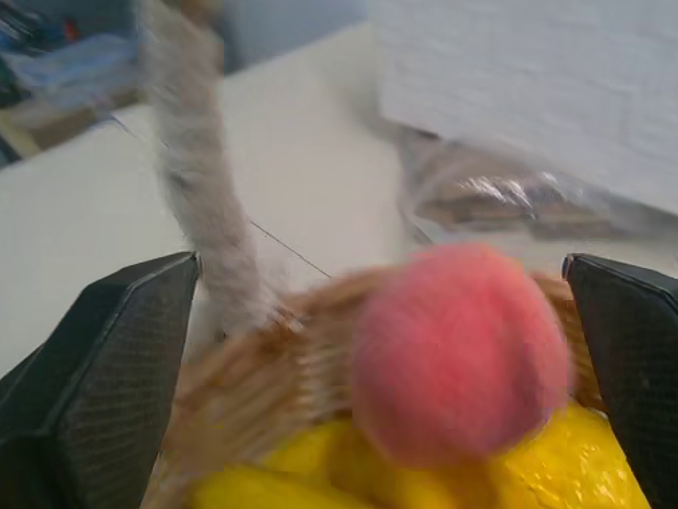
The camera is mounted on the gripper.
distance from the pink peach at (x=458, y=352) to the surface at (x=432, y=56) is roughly 29.7 centimetres
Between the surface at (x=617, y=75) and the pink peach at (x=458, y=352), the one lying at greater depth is the surface at (x=617, y=75).
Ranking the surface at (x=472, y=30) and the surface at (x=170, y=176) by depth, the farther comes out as the surface at (x=472, y=30).
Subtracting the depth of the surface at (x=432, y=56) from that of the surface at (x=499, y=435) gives -24.3 centimetres.
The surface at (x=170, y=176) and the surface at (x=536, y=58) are 26.1 centimetres apart.
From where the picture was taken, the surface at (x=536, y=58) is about 30.8 centimetres away.
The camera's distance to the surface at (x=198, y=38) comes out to 10.7 centimetres.
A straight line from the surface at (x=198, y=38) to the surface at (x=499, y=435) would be 11.1 centimetres long.
